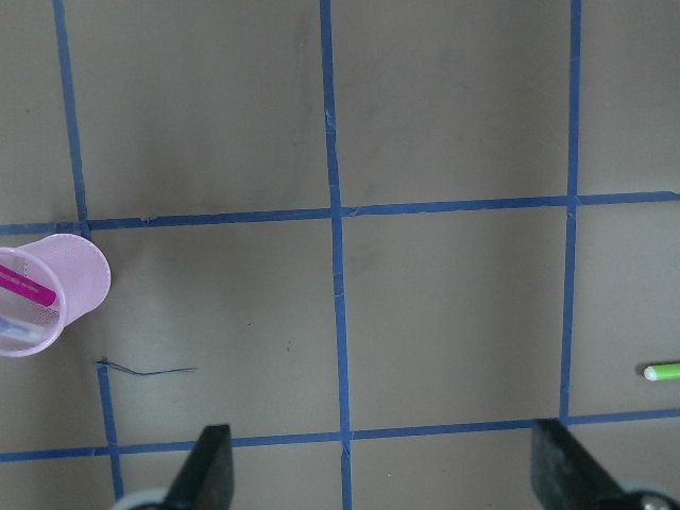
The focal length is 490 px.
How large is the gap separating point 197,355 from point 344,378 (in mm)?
154

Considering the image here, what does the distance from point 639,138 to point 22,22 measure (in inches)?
23.48

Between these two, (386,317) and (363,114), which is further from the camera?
(386,317)

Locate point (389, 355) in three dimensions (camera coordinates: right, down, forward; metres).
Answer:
(0.049, 0.104, 0.514)

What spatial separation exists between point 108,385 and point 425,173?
388 millimetres

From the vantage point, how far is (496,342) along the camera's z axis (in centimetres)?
51.6

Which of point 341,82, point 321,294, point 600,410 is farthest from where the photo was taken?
point 600,410

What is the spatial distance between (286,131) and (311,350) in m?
0.22

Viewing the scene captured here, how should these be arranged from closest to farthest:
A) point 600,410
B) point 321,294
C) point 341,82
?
point 341,82 < point 321,294 < point 600,410

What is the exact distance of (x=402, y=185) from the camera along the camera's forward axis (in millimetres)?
486

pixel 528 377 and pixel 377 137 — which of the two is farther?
pixel 528 377

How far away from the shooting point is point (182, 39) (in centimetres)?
45.7

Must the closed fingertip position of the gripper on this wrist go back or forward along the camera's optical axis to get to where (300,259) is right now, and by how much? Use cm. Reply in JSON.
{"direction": "forward", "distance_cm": 33.4}

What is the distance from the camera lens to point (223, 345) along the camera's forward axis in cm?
50.6

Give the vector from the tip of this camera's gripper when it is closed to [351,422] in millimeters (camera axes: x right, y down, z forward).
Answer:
(-2, 120, 365)

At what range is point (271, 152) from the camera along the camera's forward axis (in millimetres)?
477

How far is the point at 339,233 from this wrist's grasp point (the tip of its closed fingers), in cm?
34.2

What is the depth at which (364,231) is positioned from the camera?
19.39 inches

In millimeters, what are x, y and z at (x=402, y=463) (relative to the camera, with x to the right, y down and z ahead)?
(65, 226, 535)

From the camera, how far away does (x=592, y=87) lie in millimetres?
478

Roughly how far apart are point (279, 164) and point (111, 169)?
0.16 metres

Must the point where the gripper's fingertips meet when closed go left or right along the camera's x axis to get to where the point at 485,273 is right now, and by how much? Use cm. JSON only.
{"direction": "right", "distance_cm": 13.4}

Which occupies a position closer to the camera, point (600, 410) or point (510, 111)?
point (510, 111)

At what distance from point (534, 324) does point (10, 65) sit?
56.9cm

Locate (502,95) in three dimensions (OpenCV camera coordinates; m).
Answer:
(0.154, -0.154, 0.476)

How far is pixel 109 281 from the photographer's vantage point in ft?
1.59

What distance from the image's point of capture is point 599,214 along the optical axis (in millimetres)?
499
